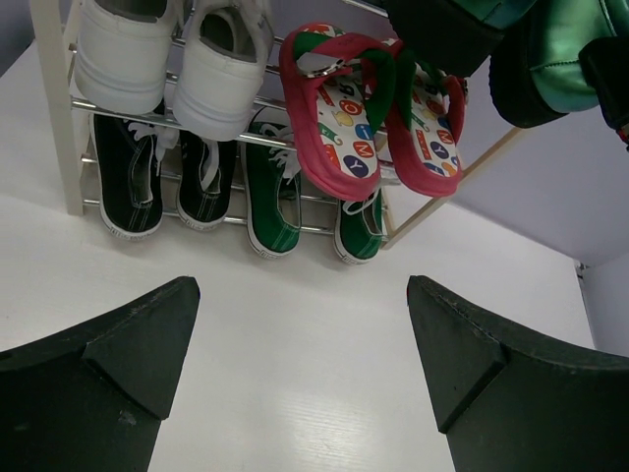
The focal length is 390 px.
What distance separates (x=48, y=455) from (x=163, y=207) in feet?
1.49

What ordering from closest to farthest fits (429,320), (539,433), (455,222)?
(539,433) → (429,320) → (455,222)

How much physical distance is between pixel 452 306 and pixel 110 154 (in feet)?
1.48

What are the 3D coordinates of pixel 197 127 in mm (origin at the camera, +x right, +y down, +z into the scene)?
(-108, -102, 342)

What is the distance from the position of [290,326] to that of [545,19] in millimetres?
416

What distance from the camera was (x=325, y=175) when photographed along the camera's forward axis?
0.36 meters

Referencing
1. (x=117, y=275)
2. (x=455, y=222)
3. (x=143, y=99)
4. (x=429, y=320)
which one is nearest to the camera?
(x=429, y=320)

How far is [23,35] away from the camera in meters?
0.55

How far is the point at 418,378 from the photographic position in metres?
0.56

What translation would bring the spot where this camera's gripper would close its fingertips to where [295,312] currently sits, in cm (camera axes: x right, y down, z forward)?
(-2.4, 8.0, 37.7)

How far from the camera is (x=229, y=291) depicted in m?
0.50

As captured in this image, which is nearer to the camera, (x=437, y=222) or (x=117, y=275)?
(x=117, y=275)

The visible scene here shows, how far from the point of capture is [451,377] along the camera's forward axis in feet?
0.35

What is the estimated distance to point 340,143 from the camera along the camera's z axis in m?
0.38

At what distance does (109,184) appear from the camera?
43.0 centimetres

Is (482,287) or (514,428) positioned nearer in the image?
(514,428)

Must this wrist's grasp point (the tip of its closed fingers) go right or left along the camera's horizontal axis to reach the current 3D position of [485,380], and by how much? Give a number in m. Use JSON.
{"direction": "right", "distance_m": 0.043}

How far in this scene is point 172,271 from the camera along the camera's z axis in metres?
0.48

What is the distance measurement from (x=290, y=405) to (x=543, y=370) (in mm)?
449

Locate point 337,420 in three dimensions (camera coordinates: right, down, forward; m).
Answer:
(0.025, 0.226, 0.484)

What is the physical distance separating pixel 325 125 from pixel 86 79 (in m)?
0.21

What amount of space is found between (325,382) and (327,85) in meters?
0.36

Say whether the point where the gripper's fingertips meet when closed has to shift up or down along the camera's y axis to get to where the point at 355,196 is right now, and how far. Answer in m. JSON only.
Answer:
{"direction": "up", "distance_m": 0.061}

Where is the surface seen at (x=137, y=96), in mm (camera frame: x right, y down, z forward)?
(-152, -122, 321)

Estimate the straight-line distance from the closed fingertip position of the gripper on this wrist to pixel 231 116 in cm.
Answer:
24.3

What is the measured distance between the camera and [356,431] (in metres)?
0.49
